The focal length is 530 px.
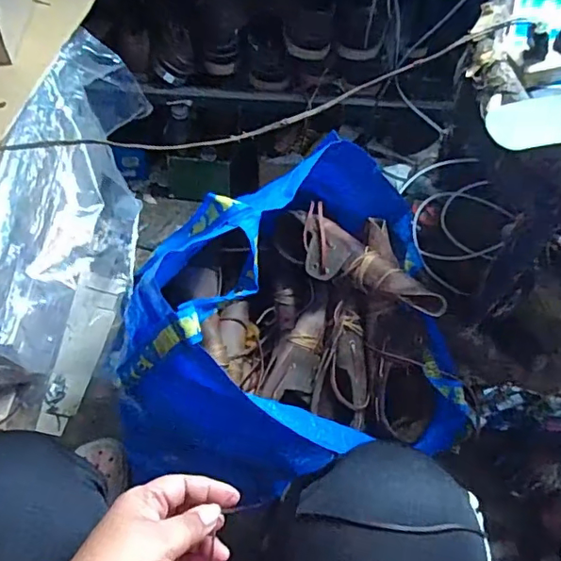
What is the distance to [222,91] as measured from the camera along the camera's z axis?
879 mm

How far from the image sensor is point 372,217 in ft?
2.35

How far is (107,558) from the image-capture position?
0.31 metres

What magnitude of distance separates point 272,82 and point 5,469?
0.73m

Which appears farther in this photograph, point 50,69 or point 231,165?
point 231,165

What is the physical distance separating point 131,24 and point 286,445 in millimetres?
686

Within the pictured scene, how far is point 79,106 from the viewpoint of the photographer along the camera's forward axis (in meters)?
0.73

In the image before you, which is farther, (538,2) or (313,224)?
(313,224)

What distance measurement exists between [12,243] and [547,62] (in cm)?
54.8

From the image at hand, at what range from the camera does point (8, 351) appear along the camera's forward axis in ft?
1.72

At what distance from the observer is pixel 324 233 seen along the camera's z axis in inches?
27.51

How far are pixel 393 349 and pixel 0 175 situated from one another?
0.50m

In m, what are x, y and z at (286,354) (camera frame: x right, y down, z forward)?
(0.008, 0.099, 0.696)

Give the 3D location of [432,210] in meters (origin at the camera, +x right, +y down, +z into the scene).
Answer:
(0.208, -0.096, 0.721)

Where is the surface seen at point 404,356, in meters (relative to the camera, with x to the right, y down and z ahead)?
(0.158, 0.098, 0.675)

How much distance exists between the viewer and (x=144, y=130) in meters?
1.02

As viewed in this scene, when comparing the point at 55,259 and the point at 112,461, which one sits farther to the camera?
the point at 112,461

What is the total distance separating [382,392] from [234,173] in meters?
0.55

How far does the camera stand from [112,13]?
0.82m

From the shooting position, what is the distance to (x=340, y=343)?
700mm

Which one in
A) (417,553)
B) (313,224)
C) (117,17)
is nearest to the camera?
(417,553)

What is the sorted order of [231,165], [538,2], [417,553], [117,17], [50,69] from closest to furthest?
[417,553]
[538,2]
[50,69]
[117,17]
[231,165]

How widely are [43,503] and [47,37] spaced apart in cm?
51.9
